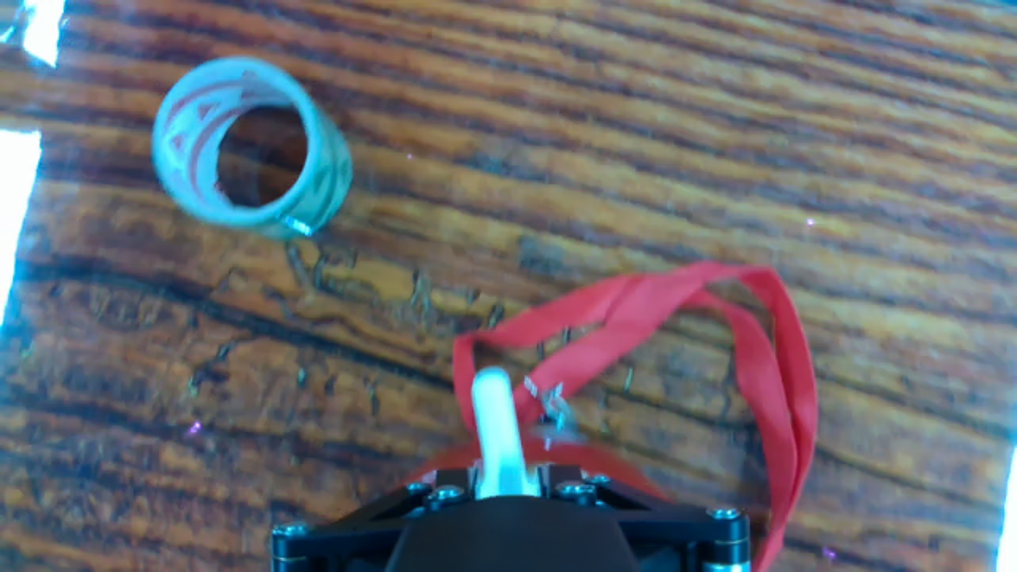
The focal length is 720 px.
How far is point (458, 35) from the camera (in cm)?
43.0
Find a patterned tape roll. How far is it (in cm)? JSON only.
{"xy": [231, 86], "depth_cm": 39.6}
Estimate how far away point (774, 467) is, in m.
0.406
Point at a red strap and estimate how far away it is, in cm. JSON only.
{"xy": [626, 302], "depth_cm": 40.9}
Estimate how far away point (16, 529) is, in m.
0.428
